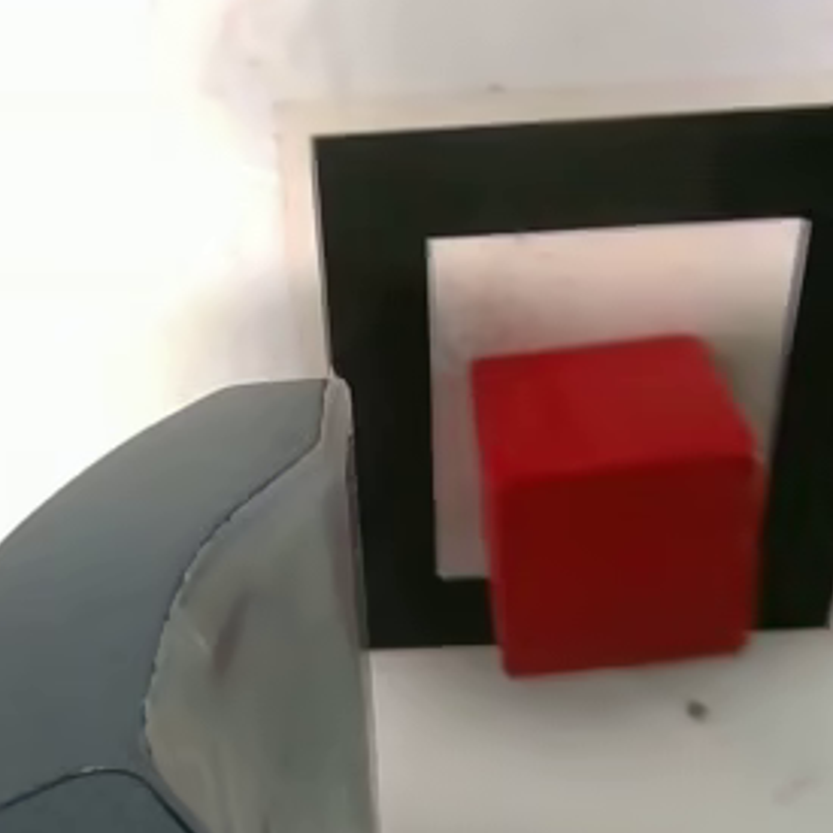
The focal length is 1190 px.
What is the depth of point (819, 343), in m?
0.205
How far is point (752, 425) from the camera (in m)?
0.214
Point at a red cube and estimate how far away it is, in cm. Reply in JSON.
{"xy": [619, 446], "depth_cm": 17.8}
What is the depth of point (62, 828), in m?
0.072
